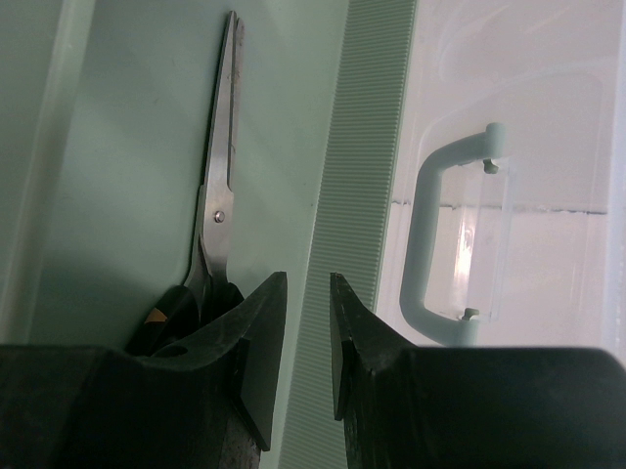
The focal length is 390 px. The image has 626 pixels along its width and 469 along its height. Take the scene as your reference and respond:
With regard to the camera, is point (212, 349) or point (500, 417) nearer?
point (500, 417)

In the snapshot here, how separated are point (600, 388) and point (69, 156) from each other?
11.8cm

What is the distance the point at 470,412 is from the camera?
3.2cm

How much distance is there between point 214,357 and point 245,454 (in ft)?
0.15

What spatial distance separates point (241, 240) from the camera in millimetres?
172

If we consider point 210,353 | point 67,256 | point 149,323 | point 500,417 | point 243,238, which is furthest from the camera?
point 243,238

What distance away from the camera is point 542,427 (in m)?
0.03

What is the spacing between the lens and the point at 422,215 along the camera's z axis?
0.23m

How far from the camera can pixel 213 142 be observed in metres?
0.15

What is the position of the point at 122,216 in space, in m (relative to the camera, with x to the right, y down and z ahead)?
(-0.061, -0.005, 0.117)

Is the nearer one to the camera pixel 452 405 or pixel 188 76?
pixel 452 405

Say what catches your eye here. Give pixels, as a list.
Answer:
- green box (367, 195)

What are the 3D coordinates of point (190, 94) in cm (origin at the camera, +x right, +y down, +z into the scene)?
(-4.8, -5.0, 13.9)

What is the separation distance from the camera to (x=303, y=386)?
0.21 metres

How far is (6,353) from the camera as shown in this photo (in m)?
0.03

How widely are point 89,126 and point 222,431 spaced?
0.286 feet

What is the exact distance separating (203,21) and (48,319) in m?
0.12

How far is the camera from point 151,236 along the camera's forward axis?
0.13m
